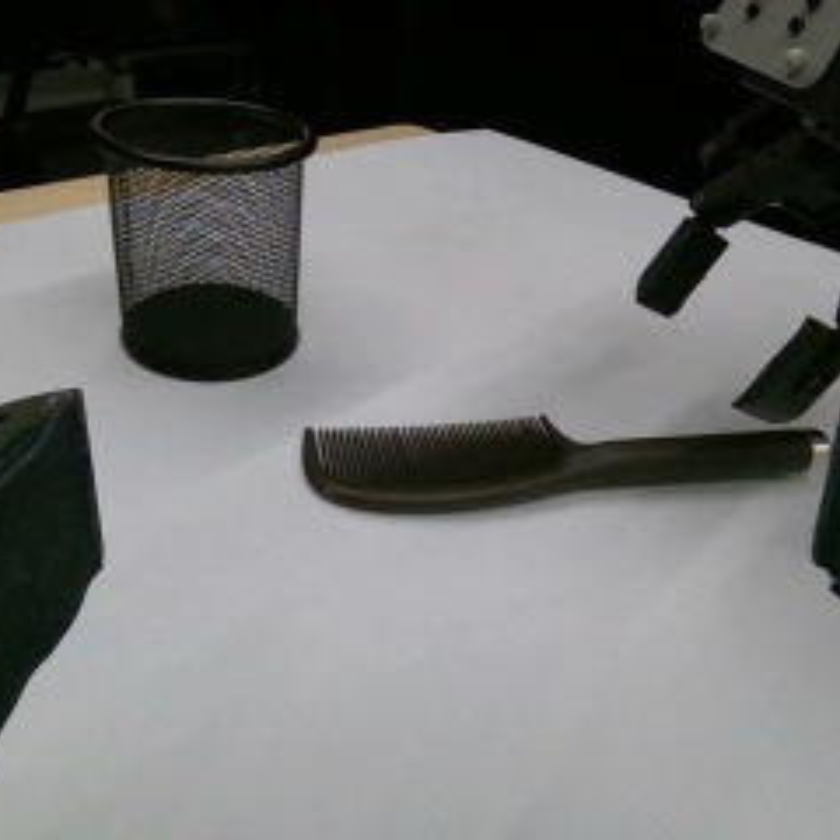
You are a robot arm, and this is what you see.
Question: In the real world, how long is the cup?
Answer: About 0.126 m

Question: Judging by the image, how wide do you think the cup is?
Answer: About 0.075 m

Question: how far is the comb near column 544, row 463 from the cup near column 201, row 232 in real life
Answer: About 0.163 m

